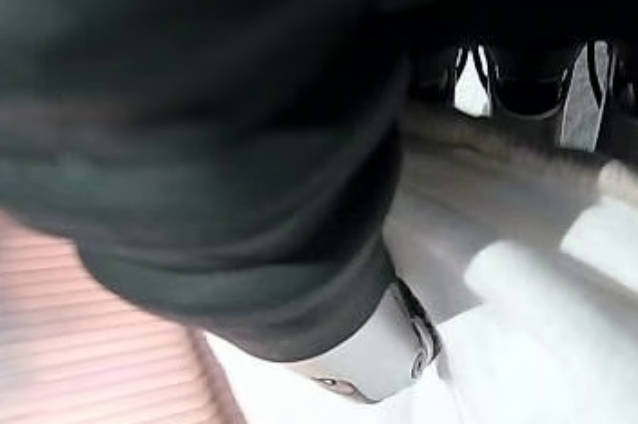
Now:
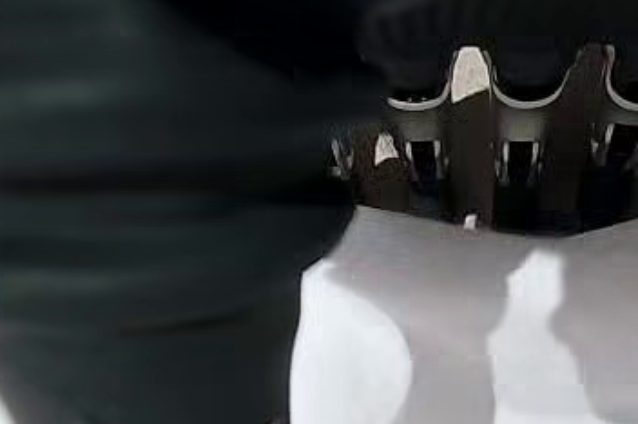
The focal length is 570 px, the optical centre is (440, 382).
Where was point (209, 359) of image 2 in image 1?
on the gripper
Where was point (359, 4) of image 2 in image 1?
on the gripper
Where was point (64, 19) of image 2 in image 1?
on the gripper
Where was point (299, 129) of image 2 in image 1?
on the gripper
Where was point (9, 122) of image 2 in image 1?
on the gripper
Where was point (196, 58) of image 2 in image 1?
on the gripper
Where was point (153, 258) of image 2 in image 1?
on the gripper
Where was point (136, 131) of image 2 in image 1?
on the gripper
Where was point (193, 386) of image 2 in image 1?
on the gripper
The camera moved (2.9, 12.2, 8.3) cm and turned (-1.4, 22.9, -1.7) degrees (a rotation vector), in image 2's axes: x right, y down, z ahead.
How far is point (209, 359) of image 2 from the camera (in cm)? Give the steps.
Same point in image 1: it moves with the camera, so can't triangulate
Depth by eye ≈ 6.5 cm
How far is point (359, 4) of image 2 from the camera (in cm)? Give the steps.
Same point in image 1: it moves with the camera, so can't triangulate
Depth by eye ≈ 5.4 cm
